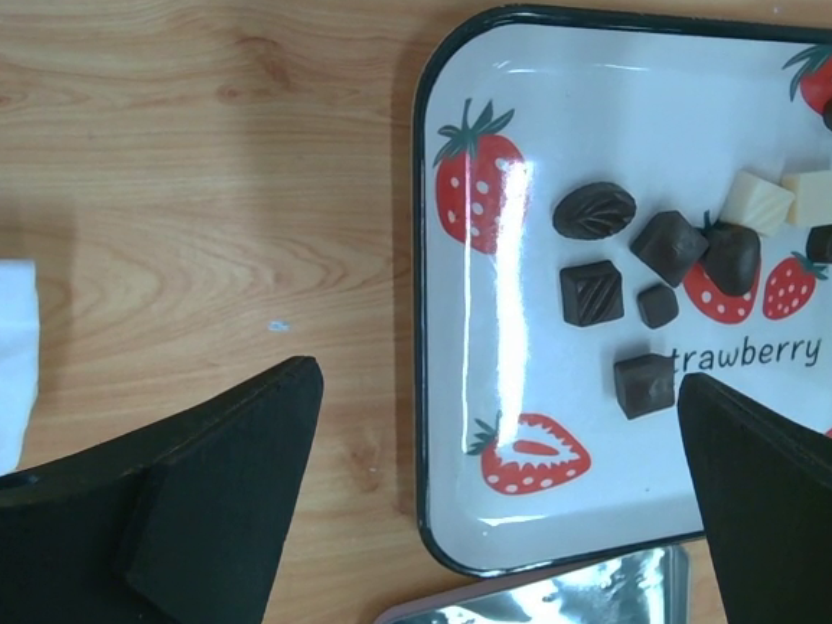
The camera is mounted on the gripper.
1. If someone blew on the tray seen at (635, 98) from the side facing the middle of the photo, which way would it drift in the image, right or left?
right
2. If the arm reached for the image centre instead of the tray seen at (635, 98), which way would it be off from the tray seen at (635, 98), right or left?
left
